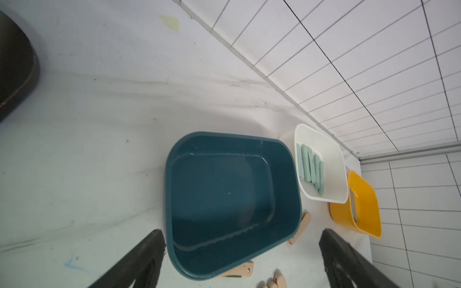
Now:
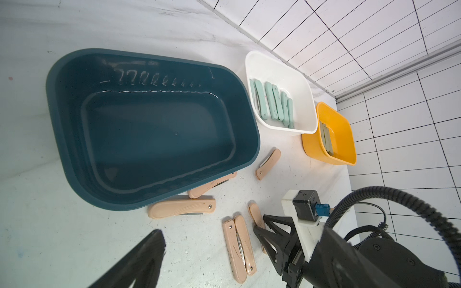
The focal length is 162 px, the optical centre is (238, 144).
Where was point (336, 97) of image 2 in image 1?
[360, 159]
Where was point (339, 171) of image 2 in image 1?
[361, 239]
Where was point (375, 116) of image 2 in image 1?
[400, 187]
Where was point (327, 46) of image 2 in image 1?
[360, 118]
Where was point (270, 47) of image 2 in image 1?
[307, 110]
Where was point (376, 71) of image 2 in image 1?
[403, 145]
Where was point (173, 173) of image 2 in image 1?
[223, 232]
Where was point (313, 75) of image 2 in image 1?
[342, 137]
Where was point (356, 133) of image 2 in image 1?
[380, 200]
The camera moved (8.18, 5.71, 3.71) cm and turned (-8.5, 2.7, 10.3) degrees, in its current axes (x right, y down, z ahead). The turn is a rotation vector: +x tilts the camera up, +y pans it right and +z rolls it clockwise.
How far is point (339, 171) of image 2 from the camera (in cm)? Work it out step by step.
Match in image 1: (361, 239)
Lens distortion: small, but non-square pixels can throw off triangulation
Depth by eye ≈ 62.2 cm
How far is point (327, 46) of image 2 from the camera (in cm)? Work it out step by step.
Match in image 1: (360, 118)
Lens distortion: small, but non-square pixels can throw off triangulation
Depth by eye ≈ 52.9 cm
